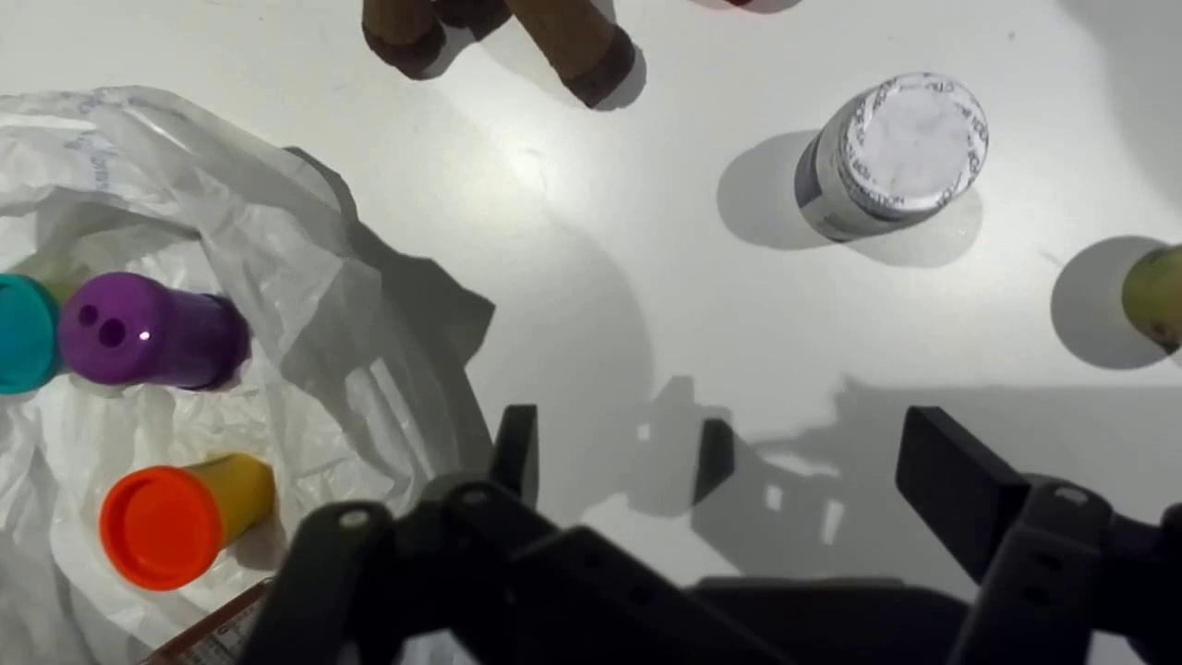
In the real world, how wide is the lid located at (158, 520), in metres?
Answer:
0.052
What's the camera's distance to the lid located at (158, 520), in metres?
Answer:
0.282
